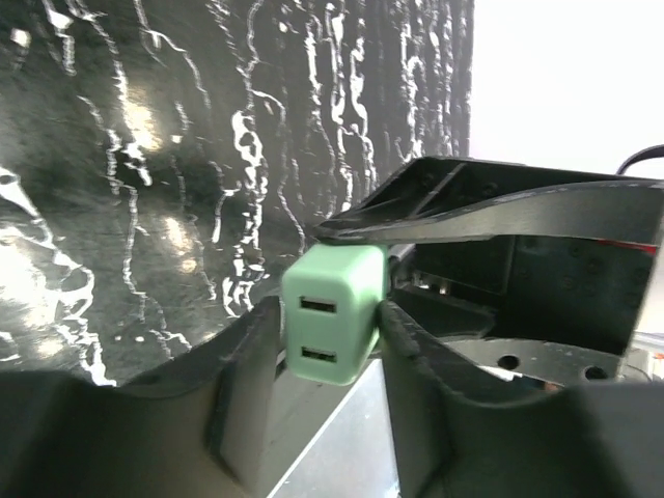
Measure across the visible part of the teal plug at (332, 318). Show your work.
True size ≈ 4.6 cm
Opposite edges: (330, 383), (335, 246)
Apparent size = √((335 − 330)² + (383 − 246)²) = 137 px
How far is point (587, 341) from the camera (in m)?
0.168
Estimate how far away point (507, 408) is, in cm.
4.5
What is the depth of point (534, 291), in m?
0.179
